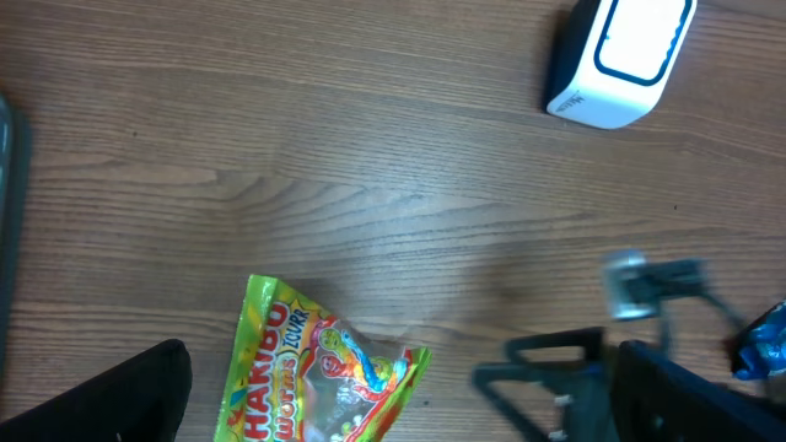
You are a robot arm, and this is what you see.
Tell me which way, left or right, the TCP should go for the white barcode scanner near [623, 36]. right
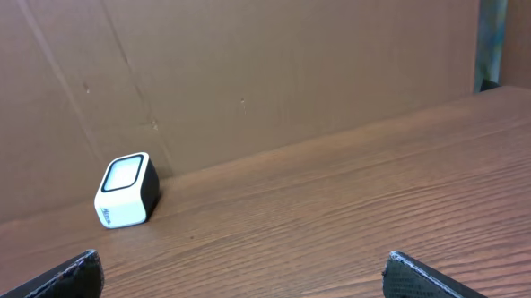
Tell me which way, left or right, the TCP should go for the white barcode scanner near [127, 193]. left
